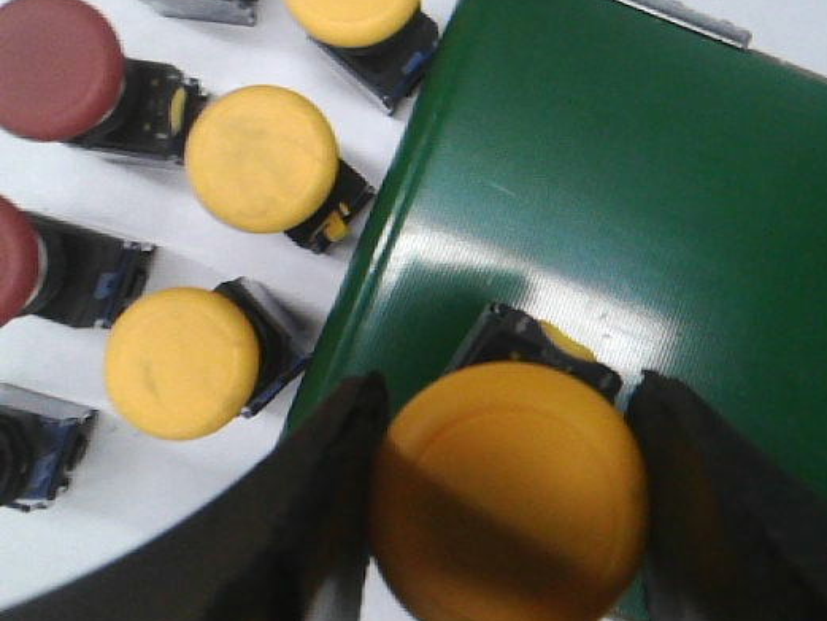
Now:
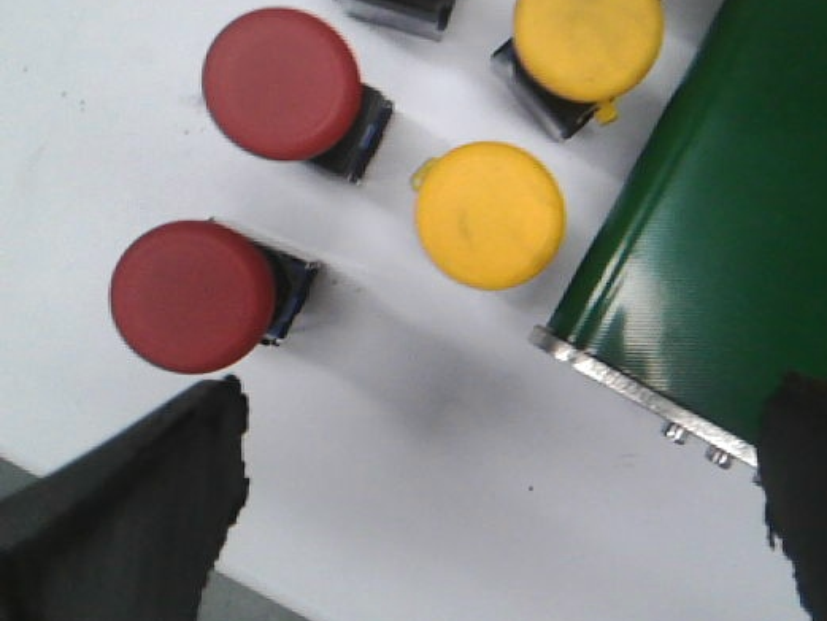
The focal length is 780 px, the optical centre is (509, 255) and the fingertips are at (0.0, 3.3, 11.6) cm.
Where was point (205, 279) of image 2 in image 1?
out of view
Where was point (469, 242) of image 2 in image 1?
[154, 394]
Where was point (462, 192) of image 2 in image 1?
[143, 347]
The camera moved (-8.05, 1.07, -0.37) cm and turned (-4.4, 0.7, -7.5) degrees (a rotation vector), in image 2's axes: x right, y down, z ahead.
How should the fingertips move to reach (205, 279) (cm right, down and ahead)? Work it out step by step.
Match in image 1: out of view, so can't triangulate
Estimated depth: about 19.2 cm
Right of the camera = (x - centre x) * depth / focal length = (205 - 509) * 19.2 / 780 = -7.5 cm
Down from the camera = (y - centre y) * depth / focal length = (279 - 255) * 19.2 / 780 = 0.6 cm
From the fingertips = (right, down, depth) - fingertips = (-7.5, 0.6, 19.2) - (0.0, 3.3, 11.6) = (-7.5, -2.7, 7.6) cm
Would closing now pinch that exact spot? no
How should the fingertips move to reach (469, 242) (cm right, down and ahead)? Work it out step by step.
Match in image 1: (154, 394)
Lens distortion: small
Corrected for the turn = (154, 394) rotated by (4.4, -0.7, 7.5) degrees = (134, 286)
Parallax in x = 134 - 469 = -335 px
Pixels from centre = 134 - 509 = -375 px
Depth = (focal length * move right - pixels from centre * move ahead) / parallax = (780 * (-8.05) - (-375) * (-0.37)) / (-335) = (-6279 - 138.75) / (-335) = -6417.75 / (-335) = 19.2 cm
Right of the camera = (x - centre x) * depth / focal length = (469 - 509) * 19.2 / 780 = -1.0 cm
Down from the camera = (y - centre y) * depth / focal length = (242 - 255) * 19.2 / 780 = -0.3 cm
From the fingertips = (right, down, depth) - fingertips = (-1.0, -0.3, 19.2) - (0.0, 3.3, 11.6) = (-1.0, -3.6, 7.6) cm
Would closing now pinch that exact spot? no
